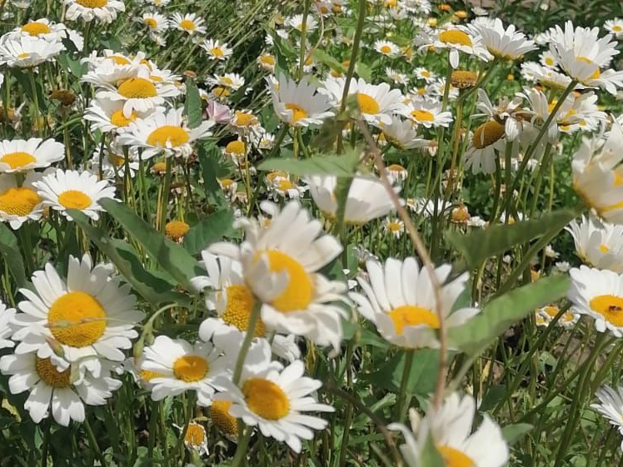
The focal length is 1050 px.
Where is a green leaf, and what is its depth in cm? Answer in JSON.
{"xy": [507, 235], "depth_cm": 62.4}
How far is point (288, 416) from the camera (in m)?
0.670
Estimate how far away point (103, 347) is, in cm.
71.8
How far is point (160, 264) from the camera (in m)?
0.698
